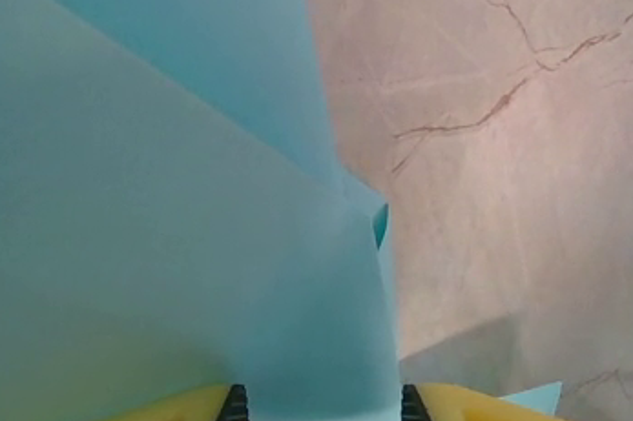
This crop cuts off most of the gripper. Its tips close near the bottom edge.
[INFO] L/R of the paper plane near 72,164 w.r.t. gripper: Left
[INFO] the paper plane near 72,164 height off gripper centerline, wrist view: Up 3.9cm
